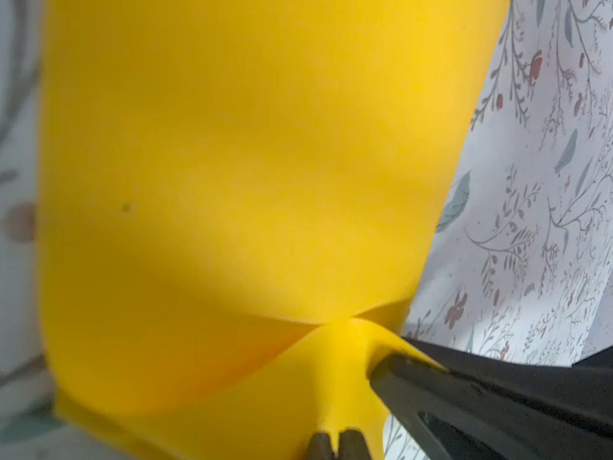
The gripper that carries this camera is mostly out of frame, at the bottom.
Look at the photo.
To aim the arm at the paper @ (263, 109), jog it 0.5 inches left and 2.8 inches up.
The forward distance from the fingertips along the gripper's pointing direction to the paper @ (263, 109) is 0.4 inches.
